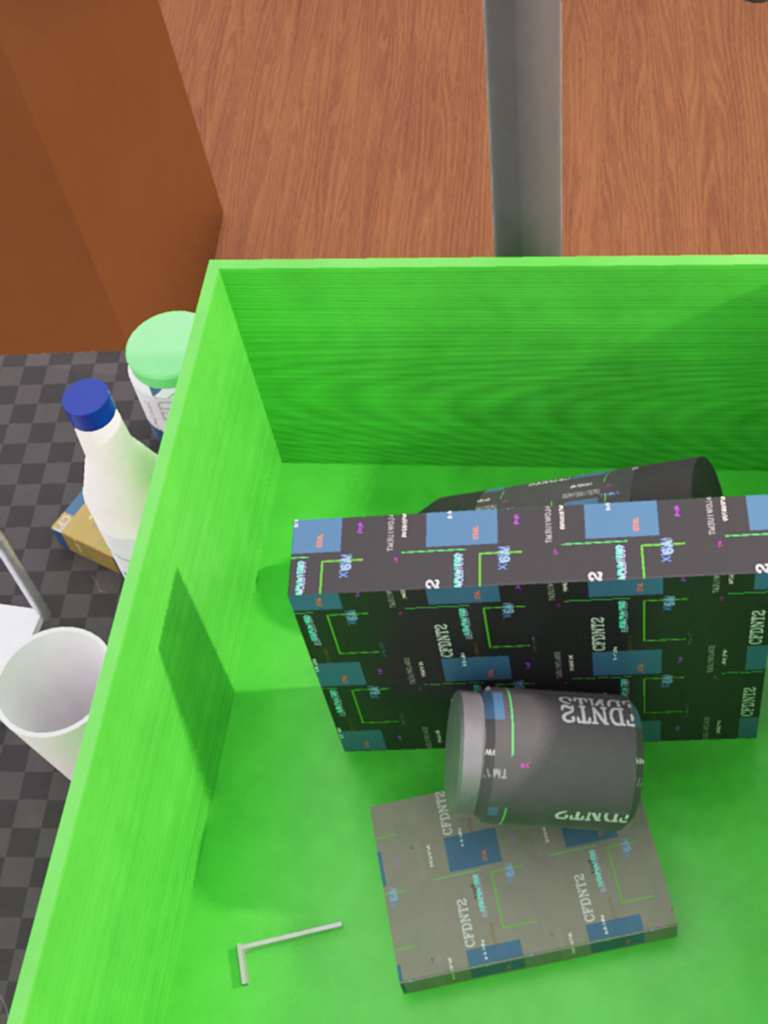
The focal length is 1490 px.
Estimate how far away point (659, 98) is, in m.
2.677
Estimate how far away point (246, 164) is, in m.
2.732
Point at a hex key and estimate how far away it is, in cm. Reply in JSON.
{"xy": [276, 941], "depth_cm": 94.8}
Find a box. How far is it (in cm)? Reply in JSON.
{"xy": [537, 613], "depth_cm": 86.7}
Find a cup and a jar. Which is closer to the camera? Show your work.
Cup: at (52, 691), depth ≈ 103.2 cm
Jar: at (544, 758), depth ≈ 87.9 cm
Comparison: 87.9 < 103.2
Closer: jar
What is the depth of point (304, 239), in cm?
259.7
